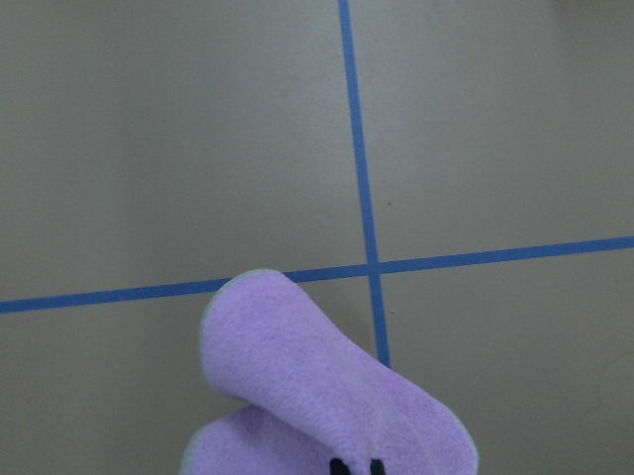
**Question:** Depth of the point at (140, 368) from the viewer? [inches]
**Answer:** 14.8in

**Question:** What is the distance between the camera and the point at (193, 121)? [inches]
**Answer:** 16.5in

**Question:** How far away does the point at (289, 195) sit from the point where this was shot? [inches]
**Answer:** 16.0in

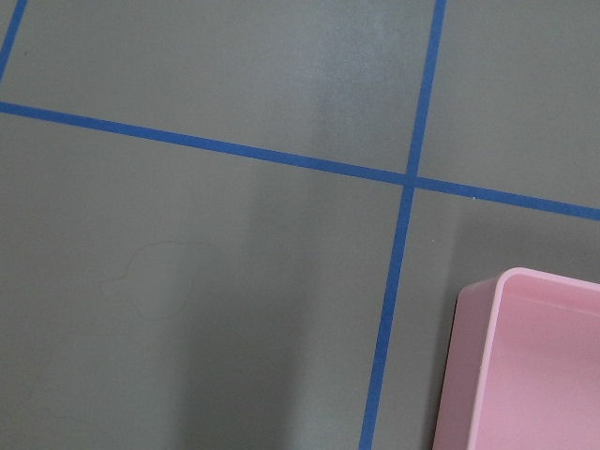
**Question:** Depth of the point at (42, 313) from the viewer? [inches]
**Answer:** 15.0in

**Question:** What is the distance between the camera and the point at (516, 161)? [inches]
**Answer:** 15.1in

**Question:** How far away does the point at (312, 425) sit from the point where this was shot? [inches]
**Answer:** 14.1in

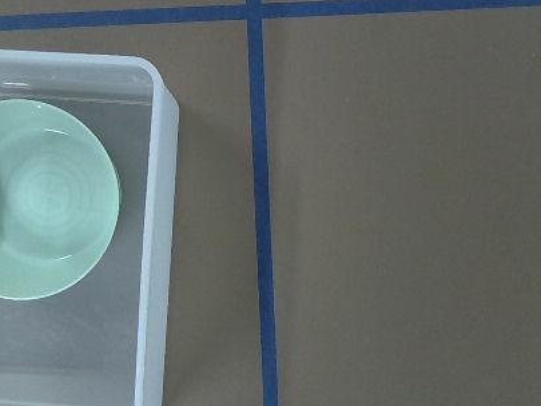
**Question:** Depth of the point at (337, 90) from the viewer? [inches]
**Answer:** 15.8in

**Question:** What is the distance between the camera and the point at (116, 295)? [inches]
**Answer:** 16.4in

**Question:** How far away does the point at (365, 114) sit from the point where this was shot? [inches]
**Answer:** 15.8in

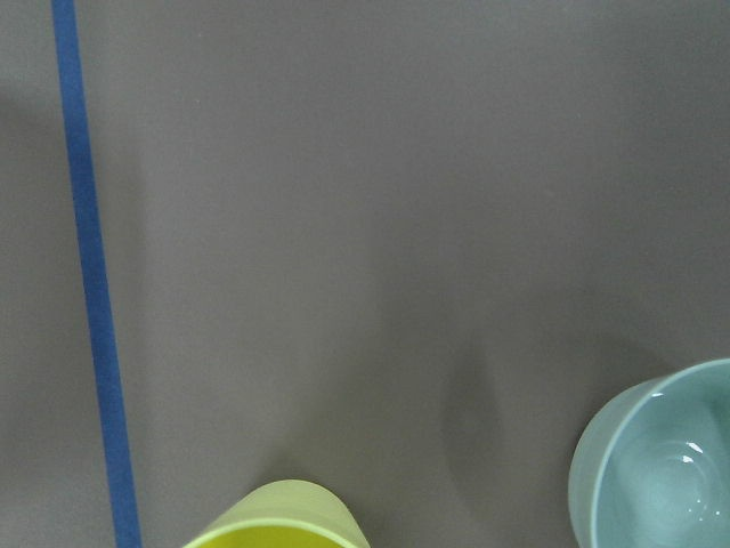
**Question:** Depth of the point at (90, 259) from the viewer? [inches]
**Answer:** 8.8in

**Question:** What is the distance between the camera and the point at (372, 98)? [inches]
**Answer:** 9.4in

**Question:** How far away does the point at (463, 270) sit from the point where this was shot? [inches]
**Answer:** 9.2in

